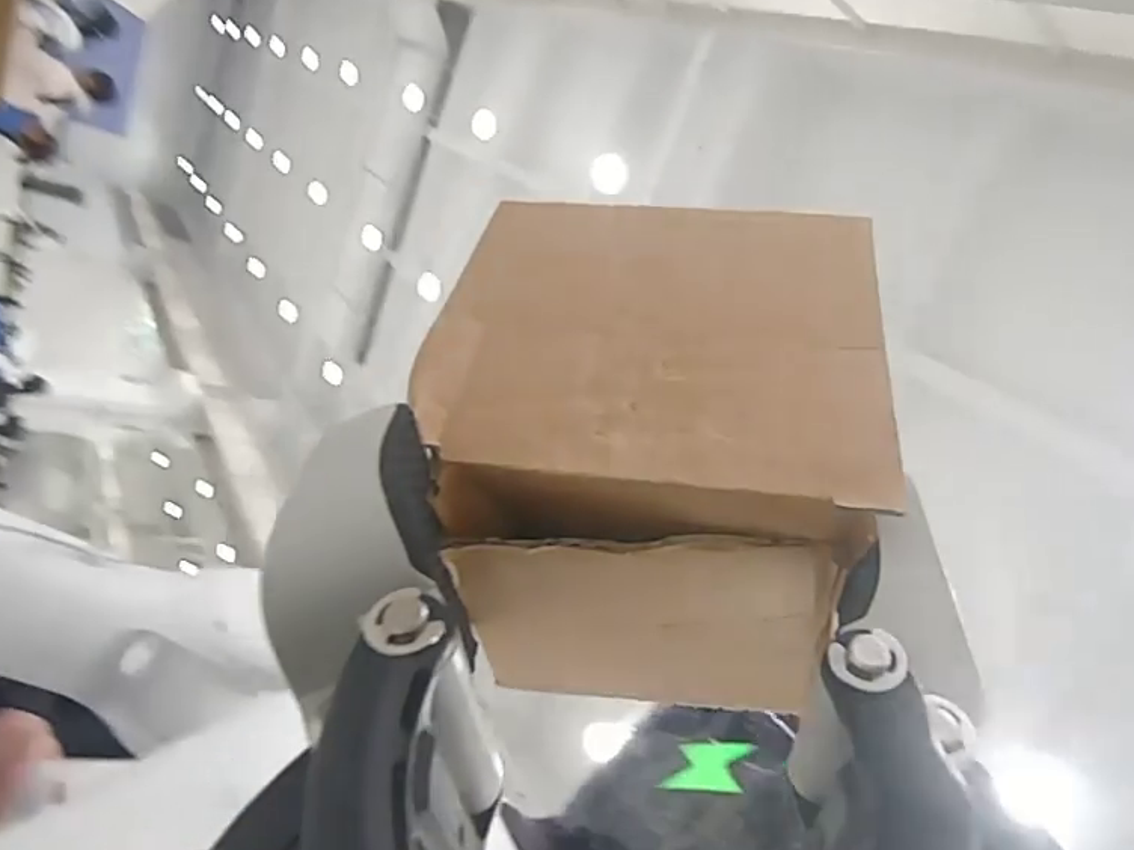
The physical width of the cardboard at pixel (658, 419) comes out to 0.07 metres.
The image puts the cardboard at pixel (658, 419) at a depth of 0.11 metres.
